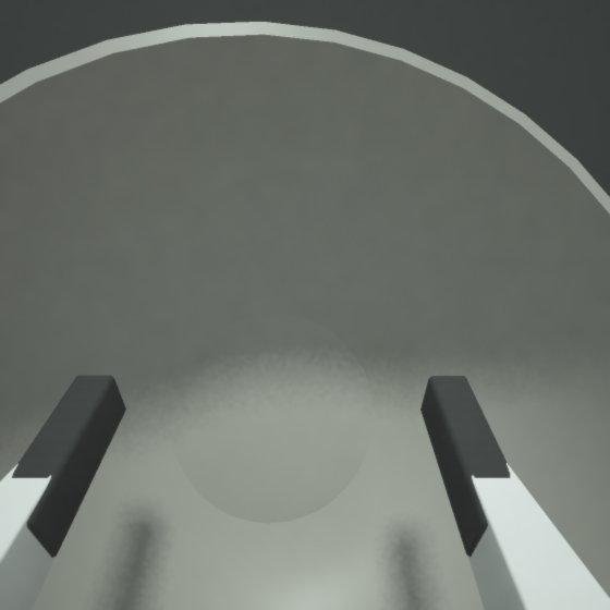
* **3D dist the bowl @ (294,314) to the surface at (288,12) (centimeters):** 13.2
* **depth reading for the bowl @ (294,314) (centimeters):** 14.3
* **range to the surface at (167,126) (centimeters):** 9.6
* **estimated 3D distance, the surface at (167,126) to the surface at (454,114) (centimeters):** 7.0
